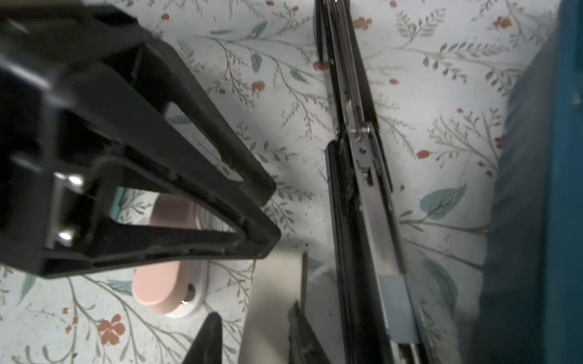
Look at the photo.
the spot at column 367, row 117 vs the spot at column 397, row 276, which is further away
the spot at column 367, row 117

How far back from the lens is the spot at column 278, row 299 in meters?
approximately 0.115 metres

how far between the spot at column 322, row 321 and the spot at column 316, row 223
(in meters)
approximately 0.050 metres

